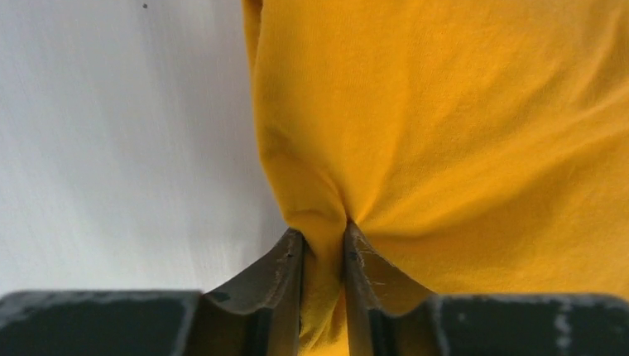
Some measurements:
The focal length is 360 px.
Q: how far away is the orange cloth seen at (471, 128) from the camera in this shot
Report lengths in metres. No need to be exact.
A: About 0.14 m.
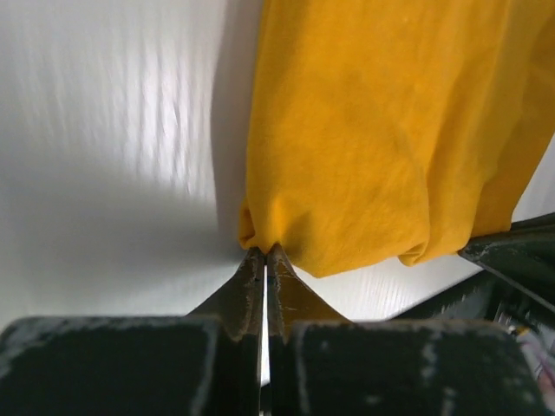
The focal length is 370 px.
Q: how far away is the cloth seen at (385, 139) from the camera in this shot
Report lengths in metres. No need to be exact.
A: About 0.16 m.
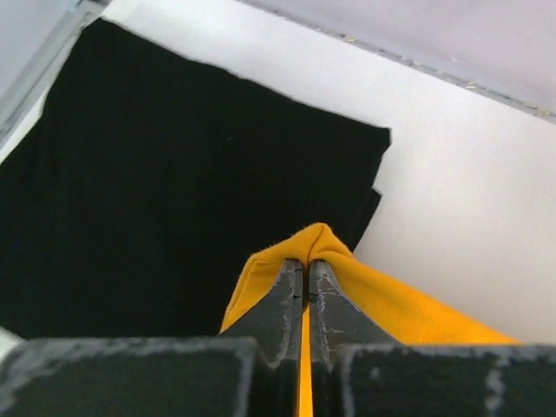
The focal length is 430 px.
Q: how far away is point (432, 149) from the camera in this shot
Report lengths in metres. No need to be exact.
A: About 0.32 m.
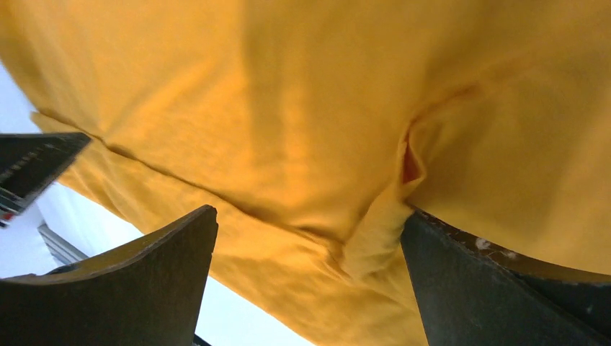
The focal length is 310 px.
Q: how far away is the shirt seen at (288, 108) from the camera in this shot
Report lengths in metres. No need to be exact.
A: About 0.17 m.
